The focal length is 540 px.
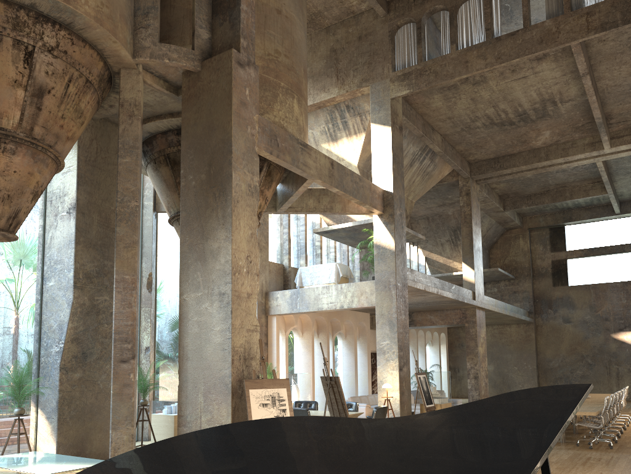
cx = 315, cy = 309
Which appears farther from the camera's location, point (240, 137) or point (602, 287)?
point (602, 287)

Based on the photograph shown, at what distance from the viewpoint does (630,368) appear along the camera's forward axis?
83.2 feet

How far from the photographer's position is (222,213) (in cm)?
799

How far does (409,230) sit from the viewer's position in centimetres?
1813

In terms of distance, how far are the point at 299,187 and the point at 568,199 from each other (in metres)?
16.3

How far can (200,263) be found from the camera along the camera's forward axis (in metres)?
8.15

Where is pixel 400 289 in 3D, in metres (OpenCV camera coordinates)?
(2.20, -0.55, 14.06)

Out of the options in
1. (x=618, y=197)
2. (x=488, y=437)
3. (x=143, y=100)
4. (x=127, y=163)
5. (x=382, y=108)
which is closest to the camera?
(x=488, y=437)

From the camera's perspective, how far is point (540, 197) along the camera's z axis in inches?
956

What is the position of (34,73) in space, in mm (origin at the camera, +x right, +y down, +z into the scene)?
(-3781, -3182, 7296)

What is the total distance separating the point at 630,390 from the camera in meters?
25.3

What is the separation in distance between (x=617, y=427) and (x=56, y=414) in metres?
12.5

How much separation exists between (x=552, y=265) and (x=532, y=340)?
3.97m

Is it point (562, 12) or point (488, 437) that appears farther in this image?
point (562, 12)

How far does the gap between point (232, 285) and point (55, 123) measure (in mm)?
3460

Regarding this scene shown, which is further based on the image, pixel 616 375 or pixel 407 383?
pixel 616 375

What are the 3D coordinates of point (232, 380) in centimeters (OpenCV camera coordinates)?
(-118, 99, 762)

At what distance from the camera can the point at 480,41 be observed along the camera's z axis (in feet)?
44.5

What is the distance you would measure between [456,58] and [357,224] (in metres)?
5.55

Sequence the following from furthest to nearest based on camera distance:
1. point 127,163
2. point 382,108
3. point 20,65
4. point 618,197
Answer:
point 618,197 > point 382,108 > point 127,163 > point 20,65

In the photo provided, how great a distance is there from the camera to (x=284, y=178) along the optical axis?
13282mm

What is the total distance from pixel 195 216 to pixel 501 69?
33.2 ft

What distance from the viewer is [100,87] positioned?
8.38 metres
